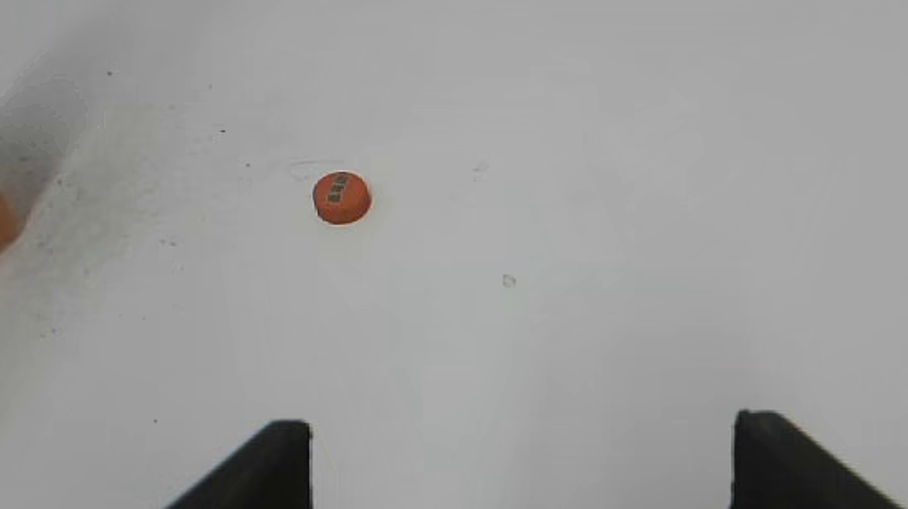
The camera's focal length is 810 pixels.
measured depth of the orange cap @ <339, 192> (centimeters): 43.0
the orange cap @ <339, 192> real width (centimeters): 2.8
